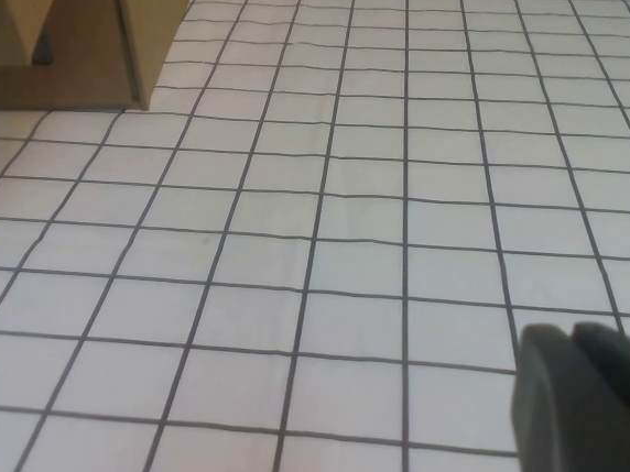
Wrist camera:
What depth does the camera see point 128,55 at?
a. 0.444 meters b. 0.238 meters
a
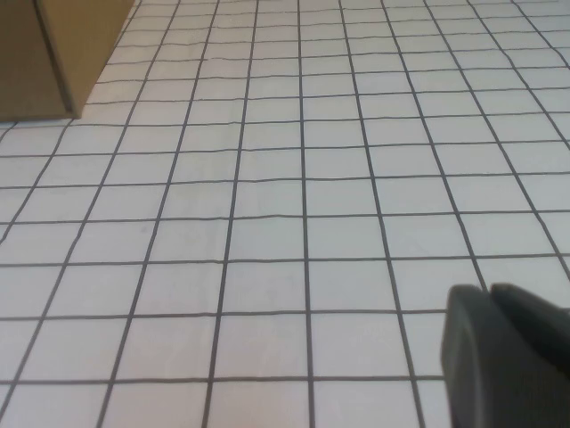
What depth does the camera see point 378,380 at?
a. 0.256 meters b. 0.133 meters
a
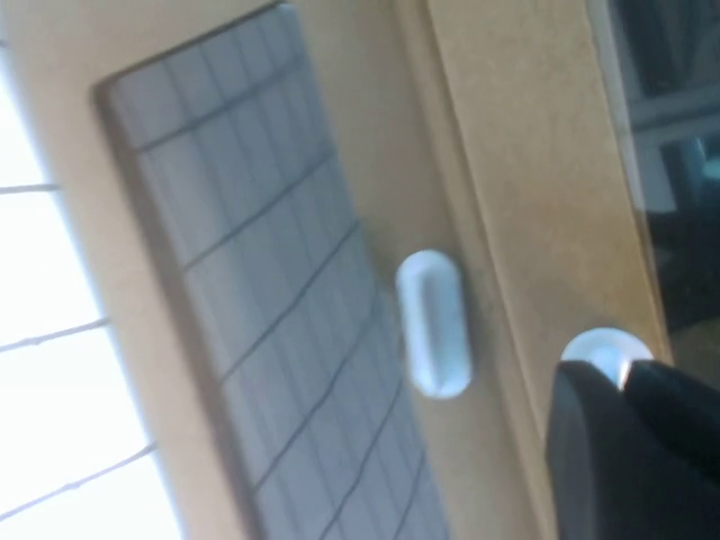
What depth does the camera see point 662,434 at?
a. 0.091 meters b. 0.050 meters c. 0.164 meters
a
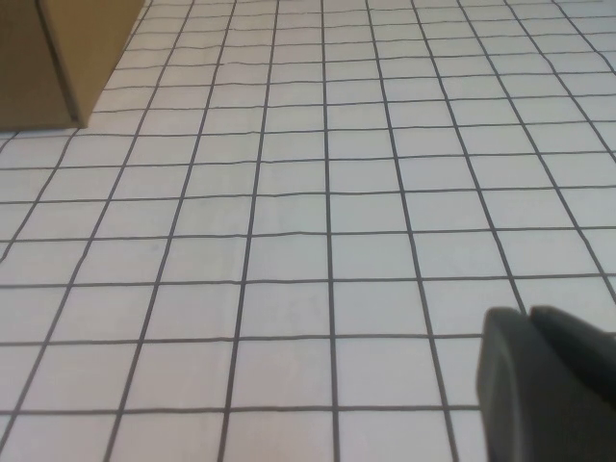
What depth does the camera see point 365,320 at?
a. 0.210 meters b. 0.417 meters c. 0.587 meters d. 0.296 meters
d
